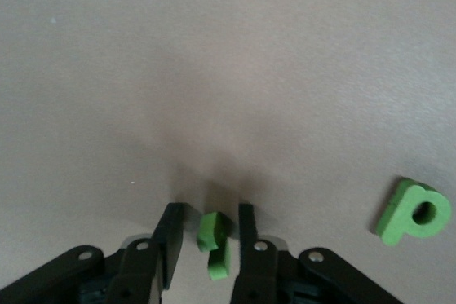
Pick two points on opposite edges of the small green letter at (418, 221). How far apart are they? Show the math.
True size ~ 2.5 cm
Opposite edges: (388, 204), (438, 232)
Size in pixels = sqrt((438 - 388)**2 + (232 - 204)**2) = 57 px
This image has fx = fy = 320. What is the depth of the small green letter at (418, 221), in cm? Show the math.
Depth = focal length * true size / size in pixels = 320 * 2.5 / 57 = 14.0 cm
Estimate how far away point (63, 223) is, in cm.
16.2
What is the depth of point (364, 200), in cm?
15.1
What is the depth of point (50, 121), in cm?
15.2
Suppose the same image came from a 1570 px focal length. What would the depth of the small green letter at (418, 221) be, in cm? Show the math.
Depth = focal length * true size / size in pixels = 1570 * 2.5 / 57 = 68.9 cm
